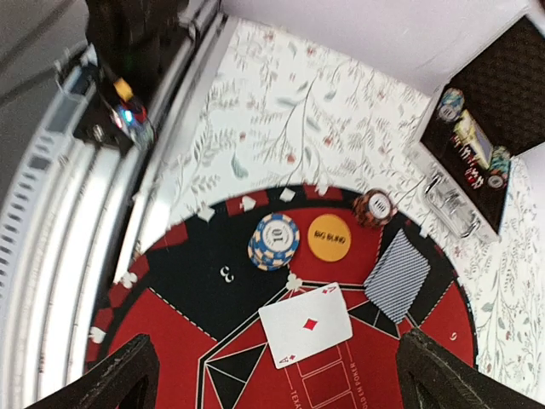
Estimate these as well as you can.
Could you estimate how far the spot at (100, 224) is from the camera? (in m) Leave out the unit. 0.232
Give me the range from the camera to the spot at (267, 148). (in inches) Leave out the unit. 12.1
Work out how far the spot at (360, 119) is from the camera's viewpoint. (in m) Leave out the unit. 0.364
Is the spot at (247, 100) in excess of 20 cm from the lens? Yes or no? yes
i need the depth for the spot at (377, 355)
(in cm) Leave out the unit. 26.8
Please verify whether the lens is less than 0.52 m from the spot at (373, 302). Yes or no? yes
